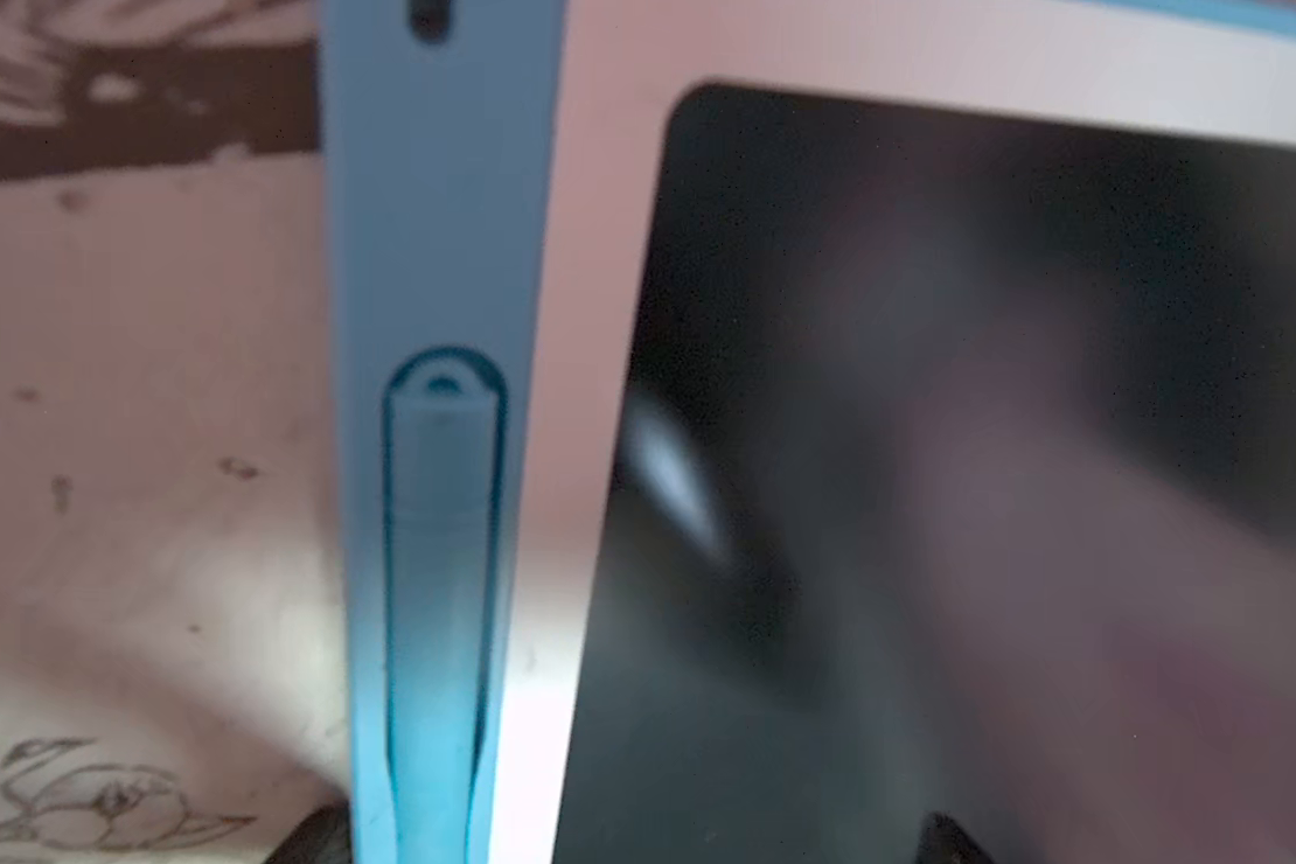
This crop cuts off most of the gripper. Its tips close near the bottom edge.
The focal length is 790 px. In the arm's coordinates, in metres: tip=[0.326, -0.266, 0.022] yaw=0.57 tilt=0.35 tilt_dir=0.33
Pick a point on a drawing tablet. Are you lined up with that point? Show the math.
Drawing tablet: pixel (1049, 401)
Spot straight below the gripper: (621, 817)
Offset right in the picture ≈ 0.048 m
Offset up in the picture ≈ 0.049 m
Picture right, in the arm's axes = (cos(yaw), sin(yaw)) = (cos(0.57), sin(0.57)) = (0.842, 0.540)
Picture up, in the arm's axes = (-sin(yaw), cos(yaw)) = (-0.540, 0.842)
Move = offset right × picture right + offset up × picture up = 0.048 × (0.842, 0.540) + 0.049 × (-0.540, 0.842) = (0.014, 0.067) m
Goal = tip + move = (0.326, -0.266) + (0.014, 0.067) = (0.340, -0.199) m
Distance to move = √(0.014² + 0.067²) = 0.068 m
Lined up (within 0.02 m)? 0.068 ≥ 0.02, so no
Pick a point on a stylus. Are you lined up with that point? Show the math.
Stylus: pixel (441, 405)
Spot straight below the gripper: (621, 817)
Offset right in the picture ≈ -0.014 m
Offset up in the picture ≈ 0.059 m
Picture right, in the arm's axes = (cos(yaw), sin(yaw)) = (cos(0.57), sin(0.57)) = (0.842, 0.540)
Picture up, in the arm's axes = (-sin(yaw), cos(yaw)) = (-0.540, 0.842)
Move = offset right × picture right + offset up × picture up = -0.014 × (0.842, 0.540) + 0.059 × (-0.540, 0.842) = (-0.044, 0.042) m
Goal = tip + move = (0.326, -0.266) + (-0.044, 0.042) = (0.282, -0.224) m
Distance to move = √((-0.044)² + 0.042²) = 0.061 m
Lined up (within 0.02 m)? 0.061 ≥ 0.02, so no
